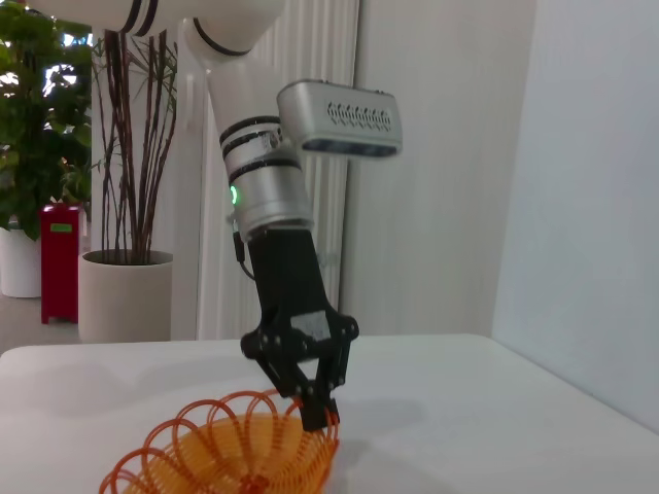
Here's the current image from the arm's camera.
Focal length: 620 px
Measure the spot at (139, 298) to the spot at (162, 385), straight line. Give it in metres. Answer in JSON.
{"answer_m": 1.64}
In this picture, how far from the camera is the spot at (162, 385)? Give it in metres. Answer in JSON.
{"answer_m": 0.58}
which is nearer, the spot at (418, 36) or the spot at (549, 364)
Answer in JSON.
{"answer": "spot at (549, 364)"}
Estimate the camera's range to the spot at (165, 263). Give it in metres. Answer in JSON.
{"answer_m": 2.16}
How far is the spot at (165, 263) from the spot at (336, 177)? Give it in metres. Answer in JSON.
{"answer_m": 0.72}
